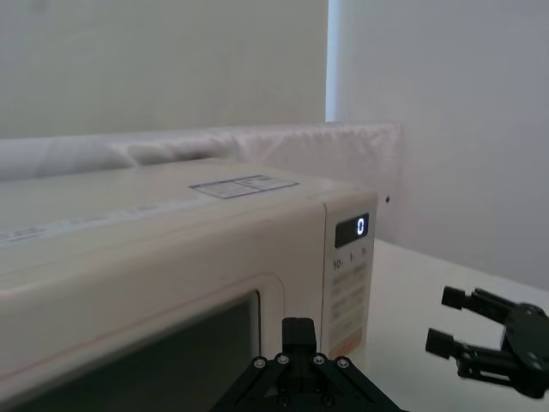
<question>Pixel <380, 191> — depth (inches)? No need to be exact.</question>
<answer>around 37 in</answer>
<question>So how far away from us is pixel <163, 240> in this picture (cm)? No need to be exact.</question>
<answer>around 20 cm</answer>
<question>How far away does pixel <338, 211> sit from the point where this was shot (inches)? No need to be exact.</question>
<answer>around 12 in</answer>
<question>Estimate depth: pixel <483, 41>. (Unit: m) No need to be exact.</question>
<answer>around 0.74 m</answer>
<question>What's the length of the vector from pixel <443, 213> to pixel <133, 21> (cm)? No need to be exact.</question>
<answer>around 80 cm</answer>
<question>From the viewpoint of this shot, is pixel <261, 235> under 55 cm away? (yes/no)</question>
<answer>yes</answer>
